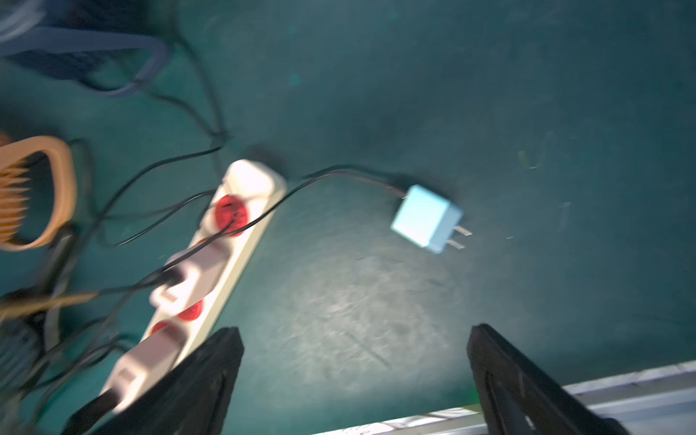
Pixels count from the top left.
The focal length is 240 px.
Tell me the end-effector-frame translation to the power strip @ (252, 185). I need it in meters. A rough figure will do. Format: JSON Use signs: + is left and up and forward.
Answer:
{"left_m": 0.09, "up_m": 0.00, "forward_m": 0.15}
